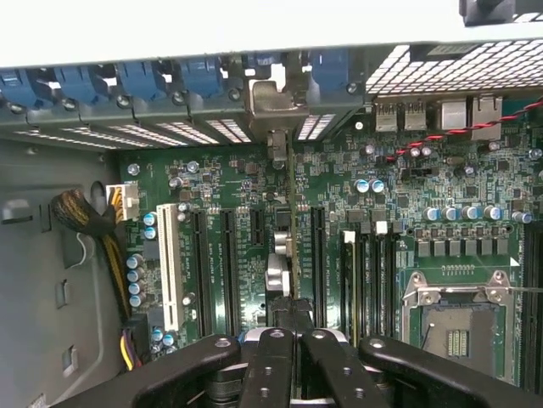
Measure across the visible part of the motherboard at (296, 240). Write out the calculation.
Real span ≈ 27.4 cm
Endpoints: (126, 232), (523, 251)
Span in pixels = √((523 − 126)² + (251 − 232)²) = 397 px
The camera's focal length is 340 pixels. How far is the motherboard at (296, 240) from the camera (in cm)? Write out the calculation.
Depth = focal length × real span / span in pixels = 340 × 27.4 / 397 = 23.5 cm
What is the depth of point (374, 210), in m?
0.222
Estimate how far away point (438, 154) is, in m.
0.220
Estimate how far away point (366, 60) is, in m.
0.110
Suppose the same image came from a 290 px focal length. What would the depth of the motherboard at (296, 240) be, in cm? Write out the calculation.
Depth = focal length × real span / span in pixels = 290 × 27.4 / 397 = 20.0 cm
